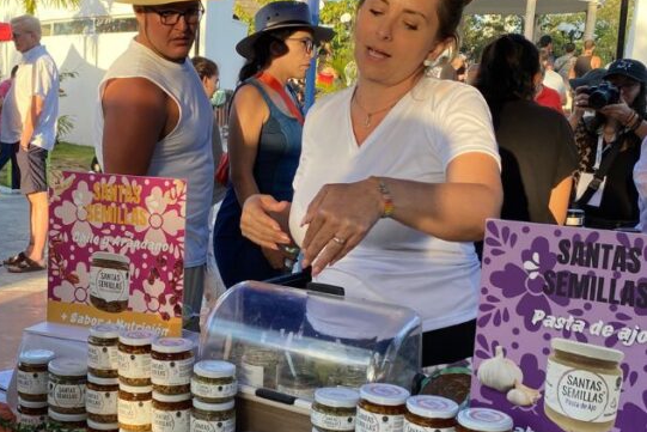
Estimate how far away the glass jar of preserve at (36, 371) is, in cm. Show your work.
Endpoints: (35, 349), (35, 400)
Actual size ≈ 10.2 cm
Apparent size = 400 − 349 = 51 px
Focal length ≈ 860 px
Depth = focal length × actual size ÷ apparent size = 860 × 10.2 ÷ 51 = 172.0 cm
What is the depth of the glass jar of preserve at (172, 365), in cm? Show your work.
Endpoints: (172, 338), (172, 392)
Actual size ≈ 9.3 cm
Apparent size = 392 − 338 = 54 px
Depth = focal length × actual size ÷ apparent size = 860 × 9.3 ÷ 54 = 148.1 cm
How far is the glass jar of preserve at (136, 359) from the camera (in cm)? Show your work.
Endpoints: (134, 333), (133, 386)
Actual size ≈ 9.4 cm
Apparent size = √((134 − 133)² + (386 − 333)²) = 53 px
Depth = focal length × actual size ÷ apparent size = 860 × 9.4 ÷ 53 = 152.5 cm
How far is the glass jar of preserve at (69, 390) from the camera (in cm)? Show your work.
Endpoints: (65, 358), (65, 415)
Actual size ≈ 10.7 cm
Apparent size = 415 − 358 = 57 px
Depth = focal length × actual size ÷ apparent size = 860 × 10.7 ÷ 57 = 161.4 cm
